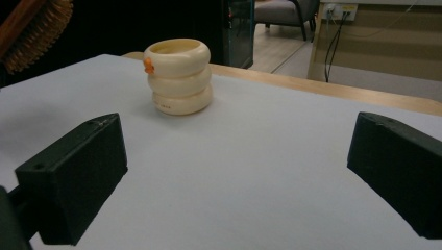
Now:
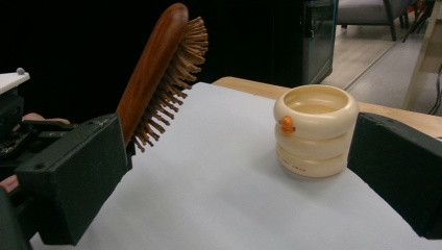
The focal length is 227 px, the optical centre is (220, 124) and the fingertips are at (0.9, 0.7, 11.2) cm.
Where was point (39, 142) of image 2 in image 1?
out of view
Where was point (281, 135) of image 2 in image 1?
[150, 79]
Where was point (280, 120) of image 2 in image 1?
[144, 62]
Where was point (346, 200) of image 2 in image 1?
[200, 127]
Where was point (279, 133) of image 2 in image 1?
[149, 78]
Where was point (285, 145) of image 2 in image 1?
[154, 88]
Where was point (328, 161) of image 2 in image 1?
[188, 99]
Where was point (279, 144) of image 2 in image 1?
[153, 91]
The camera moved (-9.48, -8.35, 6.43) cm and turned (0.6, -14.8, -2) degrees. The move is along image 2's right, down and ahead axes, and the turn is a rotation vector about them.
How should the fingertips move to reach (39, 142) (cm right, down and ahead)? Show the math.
Match in image 1: out of view, so can't triangulate
Depth by eye ~ 21.5 cm
Right of the camera ~ -17.4 cm
Down from the camera ~ 1.7 cm
Offset = (right, down, depth) - fingertips = (-17.4, 1.7, 21.5) - (0.9, 0.7, 11.2) = (-18.3, 1.0, 10.3) cm
Between the fingers? no
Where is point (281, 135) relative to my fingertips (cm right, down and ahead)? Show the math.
Match in image 1: (150, 79)
Lens distortion: small
Corrected for the turn = (150, 79) rotated by (-0.6, 14.8, 2) degrees = (212, 82)
Disparity in x = 212 - 281 = -69 px
Pixels from centre = 212 - 220 = -8 px
Depth = (focal length * move right - pixels from centre * move ahead) / disparity = (227 * (-9.48) - (-8) * 6.43) / (-69) = (-2151.96 - (-51.44)) / (-69) = -2100.52 / (-69) = 30.4 cm
Right of the camera = (x - centre x) * depth / focal length = (281 - 220) * 30.4 / 227 = 8.2 cm
Down from the camera = (y - centre y) * depth / focal length = (135 - 124) * 30.4 / 227 = 1.5 cm
Offset = (right, down, depth) - fingertips = (8.2, 1.5, 30.4) - (0.9, 0.7, 11.2) = (7.3, 0.8, 19.2) cm
Between the fingers? no
